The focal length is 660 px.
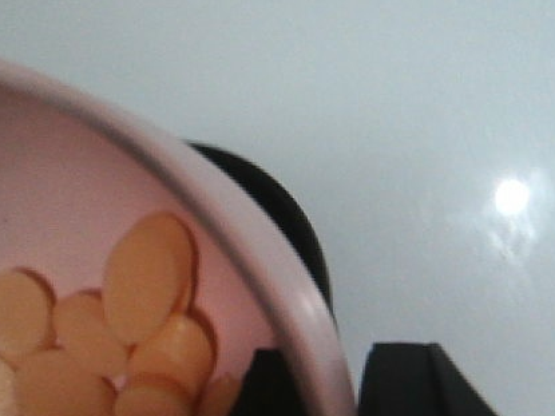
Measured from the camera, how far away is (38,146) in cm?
13.3

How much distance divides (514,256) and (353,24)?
7.85 inches

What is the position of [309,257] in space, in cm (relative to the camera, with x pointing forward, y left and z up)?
(29.2, -1.4, -2.2)

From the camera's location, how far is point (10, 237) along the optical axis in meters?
0.148

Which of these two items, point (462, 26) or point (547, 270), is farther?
point (462, 26)

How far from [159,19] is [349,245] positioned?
23.4 cm

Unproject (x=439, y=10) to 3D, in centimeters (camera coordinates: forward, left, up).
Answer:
(45.0, -11.2, 13.6)

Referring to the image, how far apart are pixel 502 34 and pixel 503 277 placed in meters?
0.173

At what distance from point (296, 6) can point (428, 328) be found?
0.254m

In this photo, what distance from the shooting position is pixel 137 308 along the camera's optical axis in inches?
5.71

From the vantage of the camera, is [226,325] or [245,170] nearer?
[226,325]

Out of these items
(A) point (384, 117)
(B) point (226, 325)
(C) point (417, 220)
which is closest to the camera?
(B) point (226, 325)

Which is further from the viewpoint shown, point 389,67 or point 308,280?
point 389,67

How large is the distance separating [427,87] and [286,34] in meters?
0.109

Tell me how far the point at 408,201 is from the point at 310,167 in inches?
2.58

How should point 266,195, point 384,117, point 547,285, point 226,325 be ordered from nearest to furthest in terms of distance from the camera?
point 226,325, point 266,195, point 547,285, point 384,117

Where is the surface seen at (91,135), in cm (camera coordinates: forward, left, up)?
(13.2, 3.6, 1.4)

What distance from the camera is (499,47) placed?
16.80 inches

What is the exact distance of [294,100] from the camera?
1.441ft

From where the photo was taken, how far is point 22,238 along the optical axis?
5.85 inches

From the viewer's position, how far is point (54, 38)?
507mm

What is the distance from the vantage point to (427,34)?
1.454 feet

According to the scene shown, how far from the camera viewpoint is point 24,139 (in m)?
0.133
